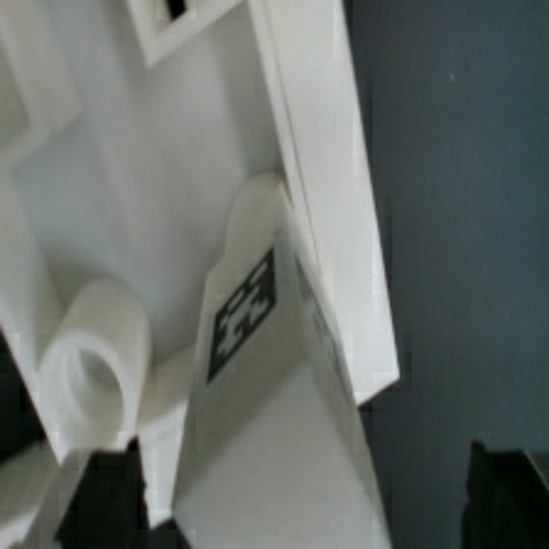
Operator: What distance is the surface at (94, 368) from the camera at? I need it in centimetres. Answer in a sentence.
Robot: I'd estimate 15.8 centimeters.
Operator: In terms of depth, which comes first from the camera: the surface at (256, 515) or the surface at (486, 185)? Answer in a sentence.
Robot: The surface at (256, 515) is nearer the lens.
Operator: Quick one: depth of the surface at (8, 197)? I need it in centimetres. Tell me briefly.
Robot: Maybe 14.0 centimeters.
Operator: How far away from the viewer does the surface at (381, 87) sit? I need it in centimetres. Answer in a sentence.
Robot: It's roughly 14.8 centimeters from the lens.
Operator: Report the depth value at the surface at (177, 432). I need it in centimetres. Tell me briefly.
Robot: Estimated at 14.3 centimeters.
